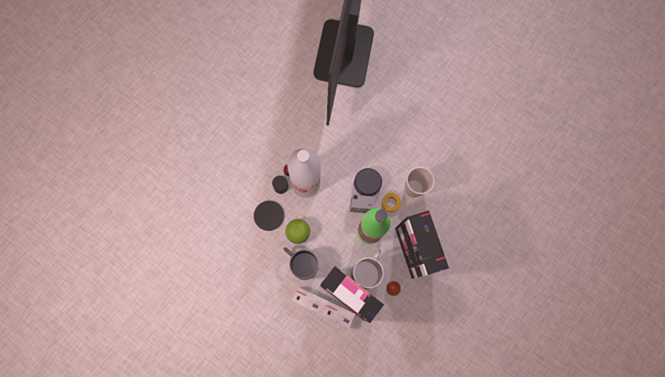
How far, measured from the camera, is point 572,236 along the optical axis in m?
1.541

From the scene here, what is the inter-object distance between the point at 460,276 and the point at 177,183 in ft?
2.964

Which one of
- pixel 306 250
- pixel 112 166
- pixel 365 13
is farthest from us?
pixel 365 13

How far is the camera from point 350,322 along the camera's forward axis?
1431 mm

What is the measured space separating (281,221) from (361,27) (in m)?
0.691

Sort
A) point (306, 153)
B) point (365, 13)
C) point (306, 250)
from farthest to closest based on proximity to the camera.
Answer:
point (365, 13) → point (306, 250) → point (306, 153)

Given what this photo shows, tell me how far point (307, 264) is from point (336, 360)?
0.288m

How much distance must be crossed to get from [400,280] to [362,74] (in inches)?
26.17

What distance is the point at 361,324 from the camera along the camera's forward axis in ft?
4.814

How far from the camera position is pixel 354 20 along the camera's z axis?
1398 mm

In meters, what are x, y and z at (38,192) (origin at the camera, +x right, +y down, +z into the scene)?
(-0.893, 0.013, 1.526)

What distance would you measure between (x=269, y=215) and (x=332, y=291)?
36.7cm

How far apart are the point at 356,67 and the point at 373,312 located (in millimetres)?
796

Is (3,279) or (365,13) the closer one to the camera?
(3,279)

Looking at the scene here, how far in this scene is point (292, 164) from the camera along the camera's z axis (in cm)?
129.8

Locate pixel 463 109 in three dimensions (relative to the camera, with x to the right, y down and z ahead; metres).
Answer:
(0.421, -0.254, 1.622)

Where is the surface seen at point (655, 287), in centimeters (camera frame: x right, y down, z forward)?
(97.1, 29.6, 151.5)

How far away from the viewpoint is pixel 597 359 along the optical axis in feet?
4.804

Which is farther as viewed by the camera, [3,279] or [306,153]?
[3,279]

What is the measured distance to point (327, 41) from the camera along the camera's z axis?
1650 millimetres

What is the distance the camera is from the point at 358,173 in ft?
5.021

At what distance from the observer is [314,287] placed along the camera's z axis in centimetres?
148.7
